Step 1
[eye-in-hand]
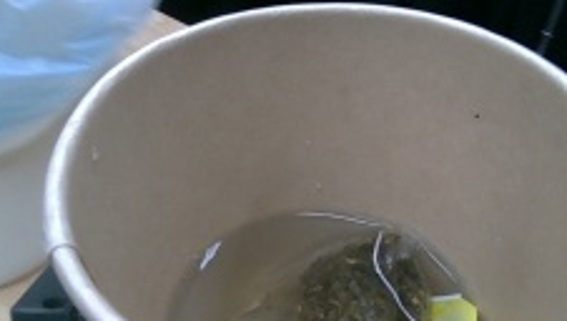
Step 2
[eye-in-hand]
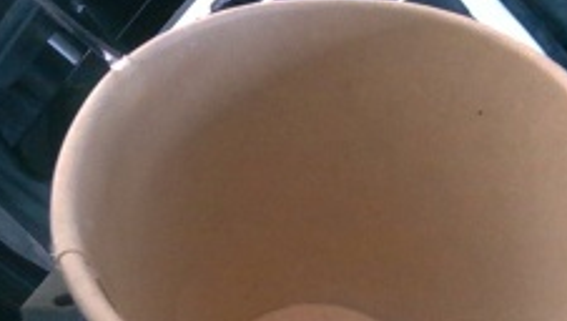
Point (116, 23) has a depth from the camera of 76.4 in.
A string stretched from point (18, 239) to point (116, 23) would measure 37.0 in.
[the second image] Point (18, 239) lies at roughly 50.5 in from the camera.
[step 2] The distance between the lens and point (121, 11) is 76.1 in.
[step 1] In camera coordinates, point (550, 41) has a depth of 81.9 in.
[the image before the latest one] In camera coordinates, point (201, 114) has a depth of 3.9 in.
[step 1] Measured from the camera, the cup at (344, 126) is 4.6 in away.
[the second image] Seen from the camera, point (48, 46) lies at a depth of 66.1 in.
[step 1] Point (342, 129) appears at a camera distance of 4.6 in.
